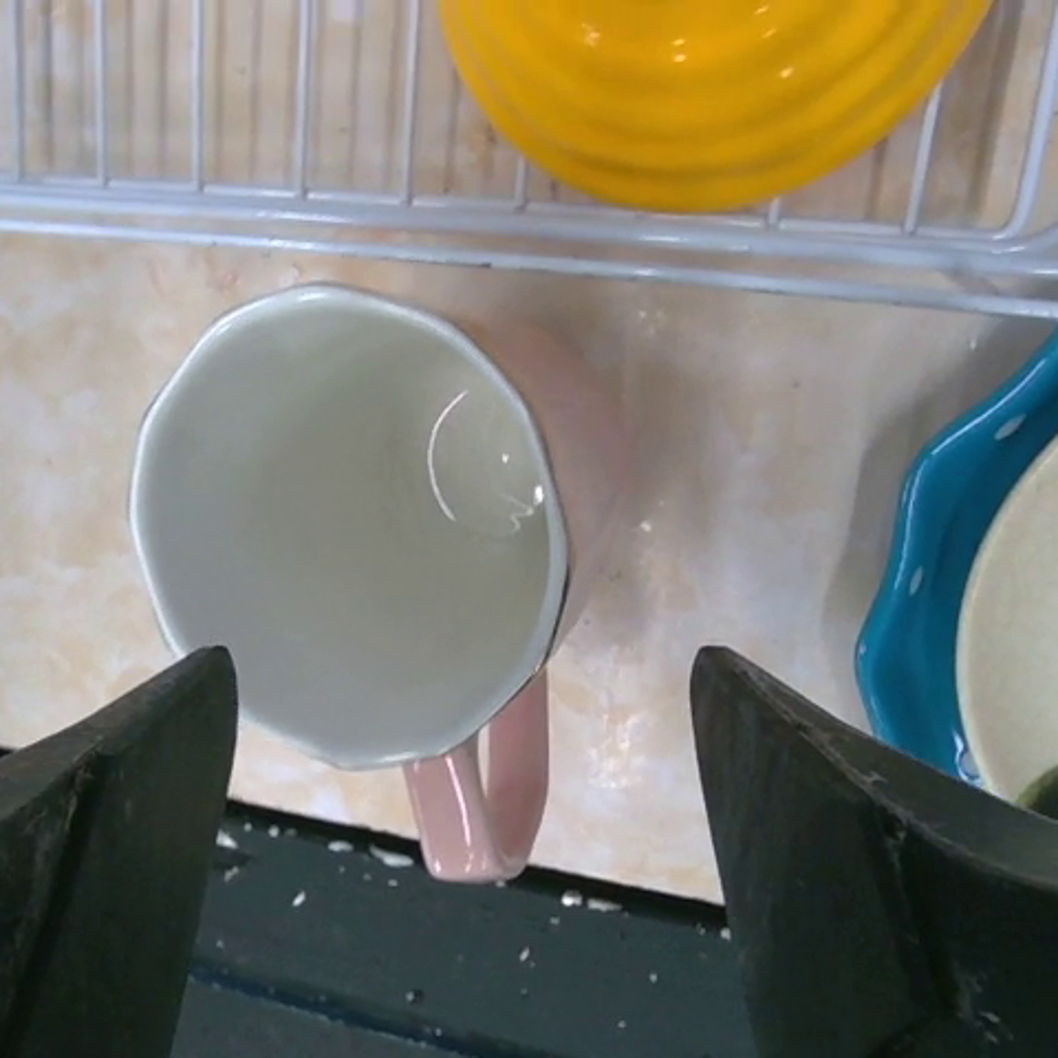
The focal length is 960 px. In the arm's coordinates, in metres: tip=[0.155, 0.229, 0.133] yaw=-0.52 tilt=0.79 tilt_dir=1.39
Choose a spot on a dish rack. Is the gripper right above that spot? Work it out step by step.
Dish rack: at (439, 247)
Where the gripper would land: (514, 628)
Error right in the image: about -0.049 m
Error up in the image: about 0.084 m
Image right, in the arm's axes = (cos(yaw), sin(yaw)) = (cos(-0.52), sin(-0.52)) = (0.868, -0.497)
Image up, in the arm's axes = (-sin(yaw), cos(yaw)) = (0.497, 0.868)
Move = error right * image right + error up * image up = -0.049 * (0.868, -0.497) + 0.084 * (0.497, 0.868) = (-0.001, 0.097) m
Target = tip + move = (0.155, 0.229) + (-0.001, 0.097) = (0.154, 0.326) m
Length of the move = sqrt((-0.001)^2 + 0.097^2) = 0.097 m
Lined up (within 0.02 m)? 0.097 >= 0.02, so no
